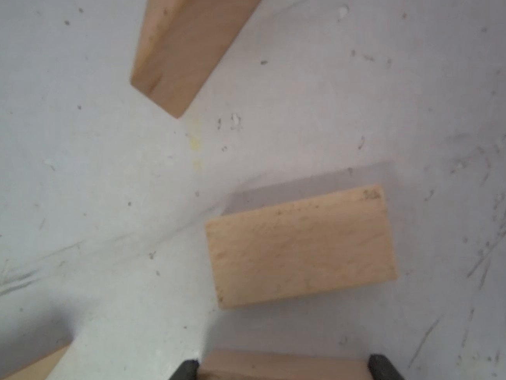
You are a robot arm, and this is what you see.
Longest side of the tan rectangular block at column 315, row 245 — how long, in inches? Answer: approx. 2.3 inches
